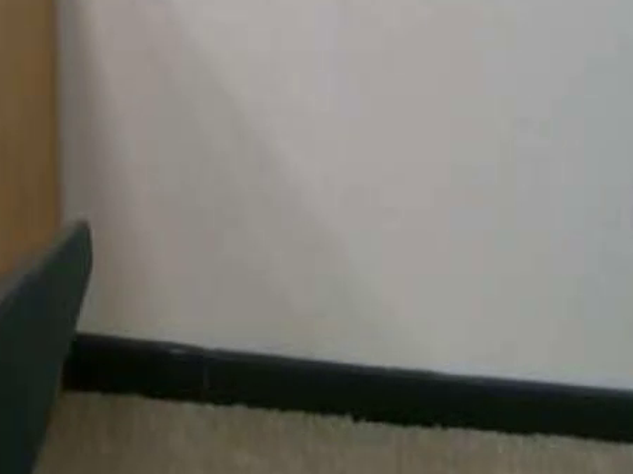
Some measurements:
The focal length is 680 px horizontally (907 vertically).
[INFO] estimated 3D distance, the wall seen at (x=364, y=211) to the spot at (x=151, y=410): 0.28 metres.
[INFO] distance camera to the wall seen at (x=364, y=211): 0.70 metres.
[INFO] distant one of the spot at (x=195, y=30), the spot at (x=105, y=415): The spot at (x=105, y=415).
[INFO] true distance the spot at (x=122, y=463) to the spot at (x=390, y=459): 0.28 metres.
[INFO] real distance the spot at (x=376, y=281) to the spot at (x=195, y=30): 0.27 metres.
